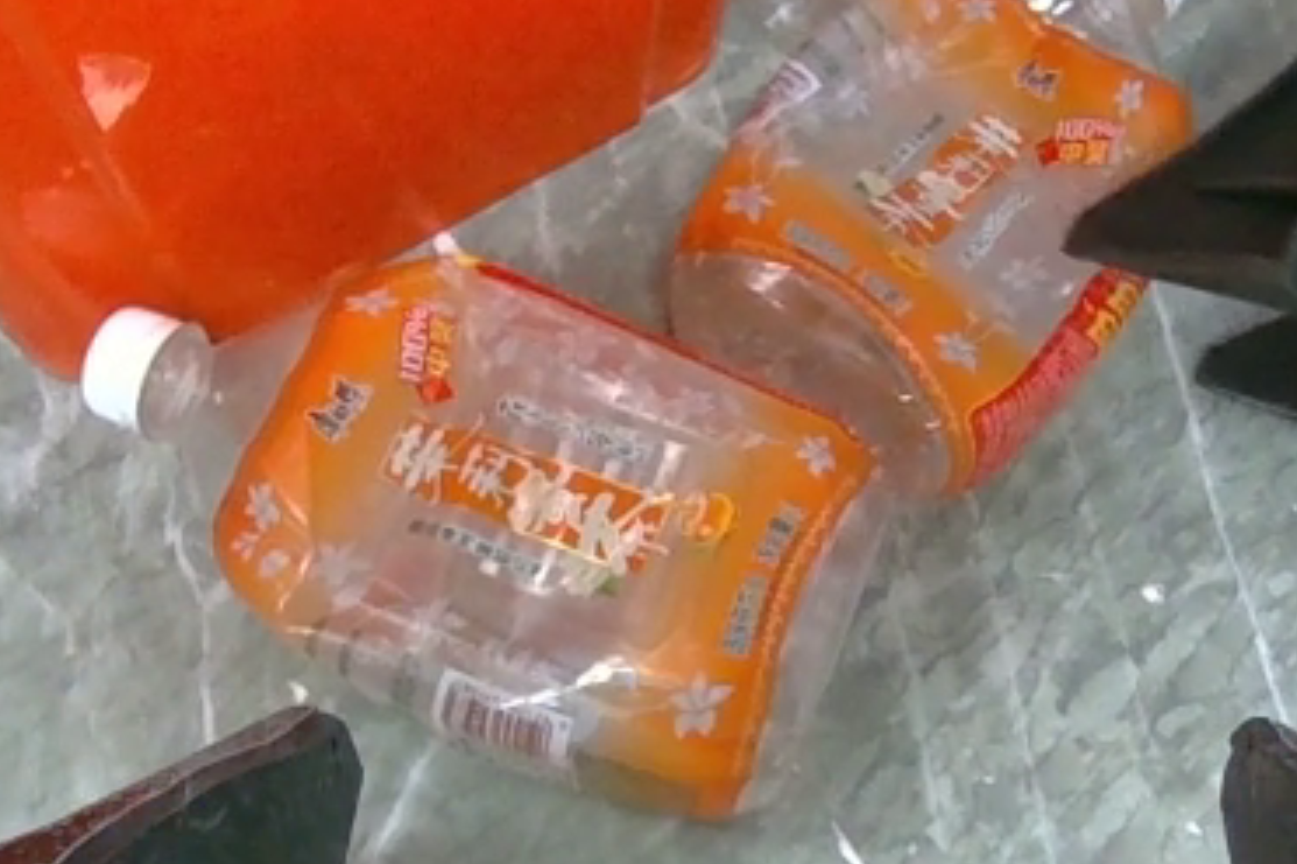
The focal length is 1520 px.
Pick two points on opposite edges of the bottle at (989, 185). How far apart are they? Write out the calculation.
True span ≈ 11.8 cm
Edge pixels: (801, 53), (1142, 292)
Span in pixels = √((1142 - 801)² + (292 - 53)²) = 416 px
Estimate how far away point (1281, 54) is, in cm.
51.9
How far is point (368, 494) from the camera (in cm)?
35.1
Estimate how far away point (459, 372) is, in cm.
36.5
